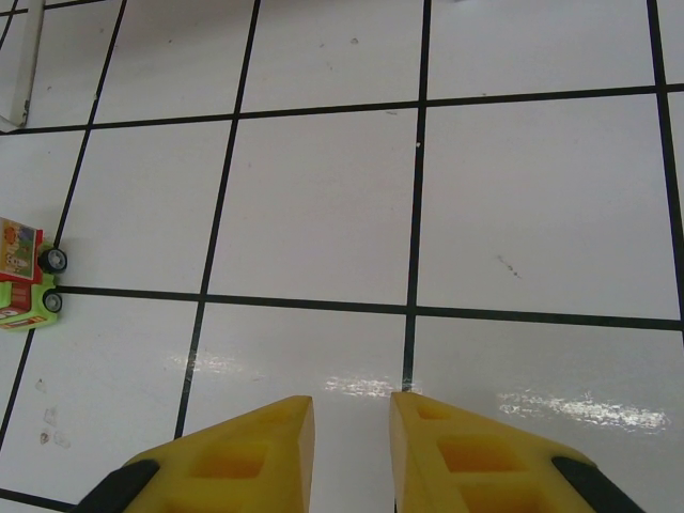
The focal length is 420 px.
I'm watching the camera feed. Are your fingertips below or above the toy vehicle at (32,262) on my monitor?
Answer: below
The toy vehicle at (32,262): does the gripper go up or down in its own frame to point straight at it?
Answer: down
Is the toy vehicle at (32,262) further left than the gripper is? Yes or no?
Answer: yes
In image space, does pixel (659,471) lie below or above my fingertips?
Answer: below
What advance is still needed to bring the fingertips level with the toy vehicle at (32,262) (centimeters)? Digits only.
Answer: 12.0
